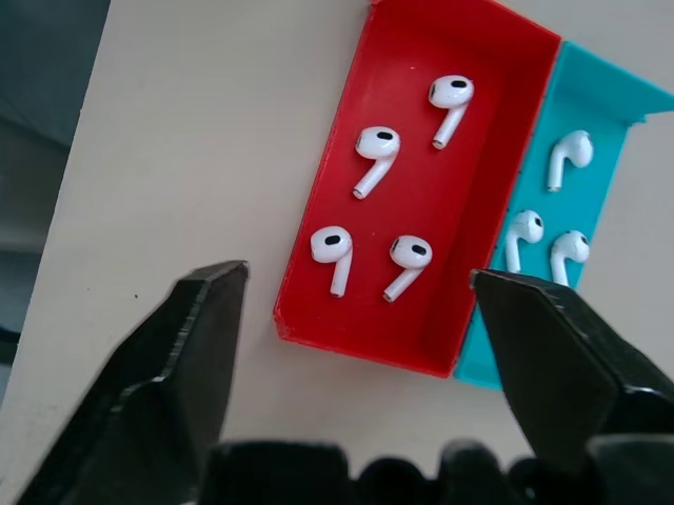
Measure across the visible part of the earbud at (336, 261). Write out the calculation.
True span ≈ 1.5 cm
Edges: (317, 261), (351, 261)
Apparent span = 351 − 317 = 34 px
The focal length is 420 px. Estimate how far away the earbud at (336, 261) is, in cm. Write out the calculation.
Depth = focal length × true span / apparent span = 420 × 1.5 / 34 = 18.5 cm
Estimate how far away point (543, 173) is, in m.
0.209
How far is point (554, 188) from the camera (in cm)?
20.6
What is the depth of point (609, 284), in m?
0.222
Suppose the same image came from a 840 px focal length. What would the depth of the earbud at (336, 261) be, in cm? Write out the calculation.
Depth = focal length × true span / apparent span = 840 × 1.5 / 34 = 37.1 cm
